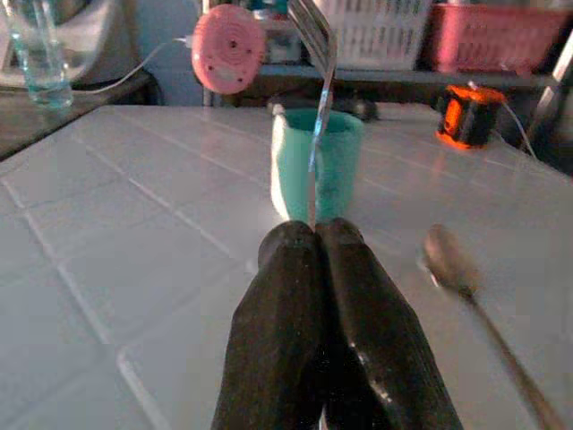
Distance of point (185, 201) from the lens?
~0.363 m.

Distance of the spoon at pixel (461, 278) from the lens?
~0.256 m.

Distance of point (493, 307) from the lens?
~0.249 m.

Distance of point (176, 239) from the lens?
~0.302 m.

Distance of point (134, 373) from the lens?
~0.191 m.

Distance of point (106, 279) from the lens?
~0.255 m.

